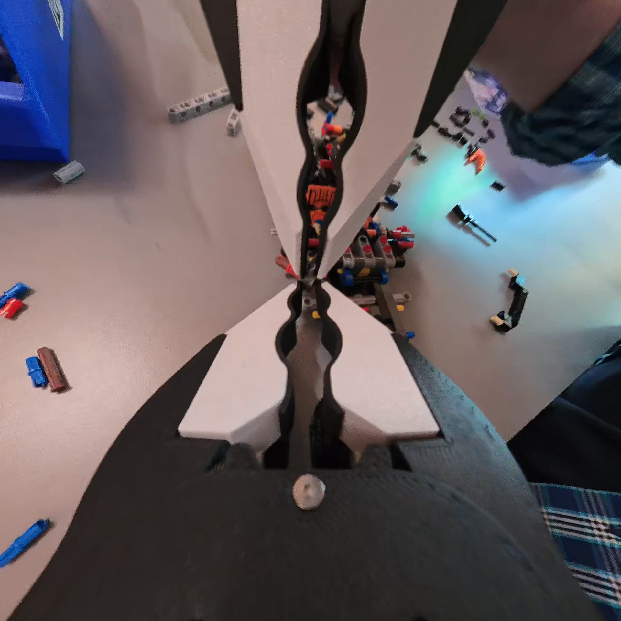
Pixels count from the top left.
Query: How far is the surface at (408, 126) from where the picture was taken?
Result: Around 8.6 cm
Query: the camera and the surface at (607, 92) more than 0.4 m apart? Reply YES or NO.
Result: NO
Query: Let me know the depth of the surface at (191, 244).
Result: Around 18.1 cm
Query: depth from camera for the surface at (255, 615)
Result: Around 3.6 cm
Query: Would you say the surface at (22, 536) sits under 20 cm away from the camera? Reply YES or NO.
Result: YES
